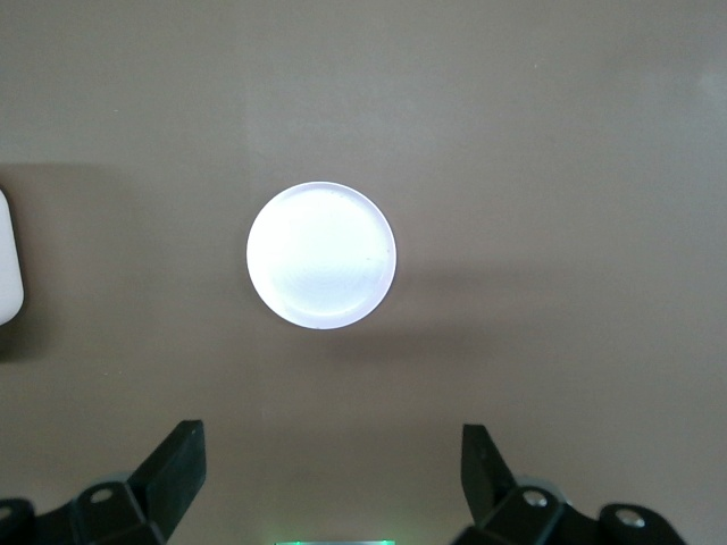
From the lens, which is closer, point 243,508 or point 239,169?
point 239,169

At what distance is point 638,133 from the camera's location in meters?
0.531

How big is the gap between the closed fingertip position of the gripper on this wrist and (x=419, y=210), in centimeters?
42.0

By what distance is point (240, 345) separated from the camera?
23.13 inches

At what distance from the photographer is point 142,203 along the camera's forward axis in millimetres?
552

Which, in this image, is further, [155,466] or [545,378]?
[545,378]

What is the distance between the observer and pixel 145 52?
1.698 ft

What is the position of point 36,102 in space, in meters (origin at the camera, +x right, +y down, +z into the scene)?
(-0.401, -0.209, 0.529)

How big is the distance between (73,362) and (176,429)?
57.0cm

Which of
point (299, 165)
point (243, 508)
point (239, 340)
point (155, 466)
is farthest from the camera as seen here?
point (243, 508)

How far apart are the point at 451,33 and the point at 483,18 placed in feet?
0.131

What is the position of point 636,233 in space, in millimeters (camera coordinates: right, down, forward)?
(344, -53, 555)

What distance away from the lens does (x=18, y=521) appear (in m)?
0.096

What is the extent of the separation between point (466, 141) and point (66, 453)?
2.282ft

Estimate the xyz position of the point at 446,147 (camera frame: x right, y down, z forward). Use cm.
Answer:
(9.8, -15.6, 53.7)

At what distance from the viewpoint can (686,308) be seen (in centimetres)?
57.3

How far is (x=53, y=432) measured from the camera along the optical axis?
0.614 meters

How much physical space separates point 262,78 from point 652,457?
0.727m

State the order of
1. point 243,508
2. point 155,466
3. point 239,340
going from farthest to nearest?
1. point 243,508
2. point 239,340
3. point 155,466

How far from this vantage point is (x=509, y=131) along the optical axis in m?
0.532

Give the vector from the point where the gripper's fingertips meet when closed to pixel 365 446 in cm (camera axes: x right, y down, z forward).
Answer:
(0.9, 18.1, 45.0)

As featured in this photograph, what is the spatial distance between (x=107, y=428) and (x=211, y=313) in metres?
0.232

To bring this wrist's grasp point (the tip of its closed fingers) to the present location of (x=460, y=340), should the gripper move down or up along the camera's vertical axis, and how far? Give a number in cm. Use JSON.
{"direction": "down", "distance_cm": 2.7}

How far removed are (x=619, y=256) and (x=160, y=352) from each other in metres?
0.617

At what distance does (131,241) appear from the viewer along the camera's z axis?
1.843ft

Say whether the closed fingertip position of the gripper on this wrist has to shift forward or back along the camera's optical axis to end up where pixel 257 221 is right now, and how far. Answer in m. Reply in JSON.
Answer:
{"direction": "forward", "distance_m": 0.374}

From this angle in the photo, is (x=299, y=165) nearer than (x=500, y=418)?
Yes
